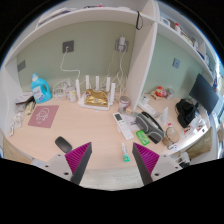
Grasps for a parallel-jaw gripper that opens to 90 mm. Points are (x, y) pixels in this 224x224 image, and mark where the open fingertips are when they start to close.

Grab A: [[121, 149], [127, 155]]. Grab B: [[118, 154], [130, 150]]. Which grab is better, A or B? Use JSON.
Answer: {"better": "B", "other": "too_narrow"}

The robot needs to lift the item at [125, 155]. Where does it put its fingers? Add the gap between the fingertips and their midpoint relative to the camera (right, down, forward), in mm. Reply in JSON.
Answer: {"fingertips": [[120, 153], [128, 152]], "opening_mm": 43, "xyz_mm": [63, 204, 401]}

